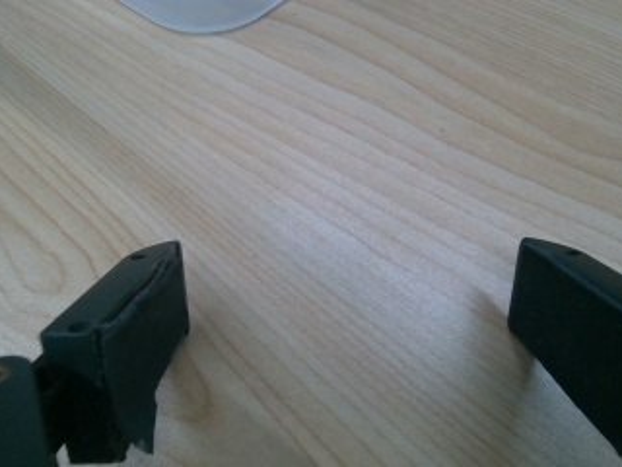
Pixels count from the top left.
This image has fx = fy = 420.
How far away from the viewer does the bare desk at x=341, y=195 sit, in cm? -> It's roughly 12.1 cm from the lens.
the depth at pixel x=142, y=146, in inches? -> It's about 5.1 in away.
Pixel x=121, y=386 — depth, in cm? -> Roughly 6.2 cm.
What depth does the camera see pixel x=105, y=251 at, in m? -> Somewhere near 0.112 m.
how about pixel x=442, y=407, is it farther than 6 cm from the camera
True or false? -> True.
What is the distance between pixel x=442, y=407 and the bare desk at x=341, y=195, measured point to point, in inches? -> Roughly 2.4 in in a straight line.
